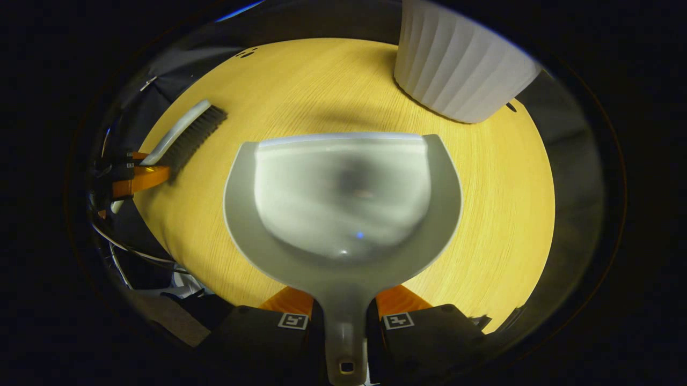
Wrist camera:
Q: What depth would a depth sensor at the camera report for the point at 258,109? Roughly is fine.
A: 21 cm.
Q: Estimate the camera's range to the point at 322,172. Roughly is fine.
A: 17 cm.
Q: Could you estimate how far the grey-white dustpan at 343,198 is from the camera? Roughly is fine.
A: 17 cm.
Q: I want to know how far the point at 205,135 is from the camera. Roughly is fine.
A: 19 cm.
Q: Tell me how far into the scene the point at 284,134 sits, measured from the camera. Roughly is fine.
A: 20 cm.
